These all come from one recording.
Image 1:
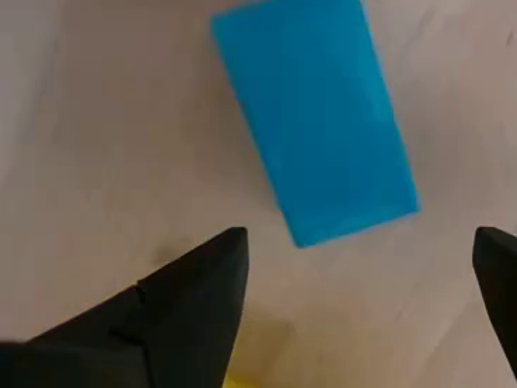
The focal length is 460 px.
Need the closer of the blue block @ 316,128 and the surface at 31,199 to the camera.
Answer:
blue block @ 316,128
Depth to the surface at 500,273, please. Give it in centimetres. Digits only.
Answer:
8.8
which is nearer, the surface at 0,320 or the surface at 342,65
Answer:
surface at 342,65
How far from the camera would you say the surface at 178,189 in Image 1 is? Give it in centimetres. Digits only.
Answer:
13.3
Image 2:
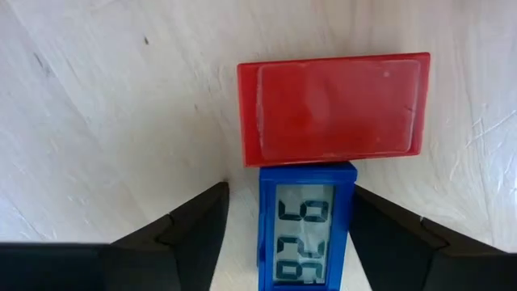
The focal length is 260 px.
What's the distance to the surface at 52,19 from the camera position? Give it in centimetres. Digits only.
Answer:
8.0
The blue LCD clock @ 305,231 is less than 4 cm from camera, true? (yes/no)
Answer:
no
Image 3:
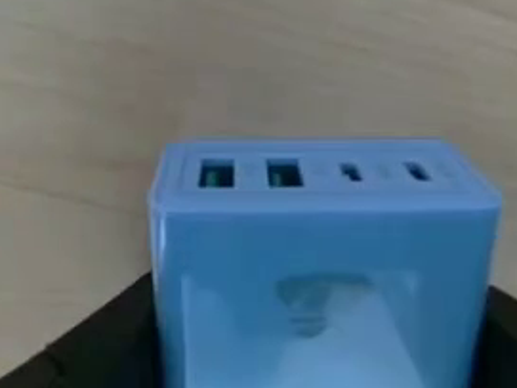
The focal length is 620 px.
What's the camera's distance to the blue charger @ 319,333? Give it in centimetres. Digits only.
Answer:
7.8
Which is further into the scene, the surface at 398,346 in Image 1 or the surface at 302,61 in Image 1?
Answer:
surface at 398,346 in Image 1
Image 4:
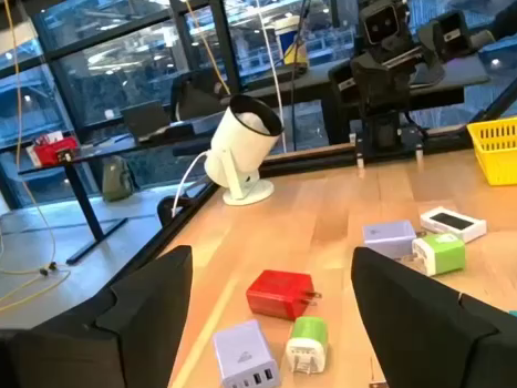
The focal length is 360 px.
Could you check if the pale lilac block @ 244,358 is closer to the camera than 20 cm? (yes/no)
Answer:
no
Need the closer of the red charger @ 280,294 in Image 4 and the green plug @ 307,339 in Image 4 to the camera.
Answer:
green plug
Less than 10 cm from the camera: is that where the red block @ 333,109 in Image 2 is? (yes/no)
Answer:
yes
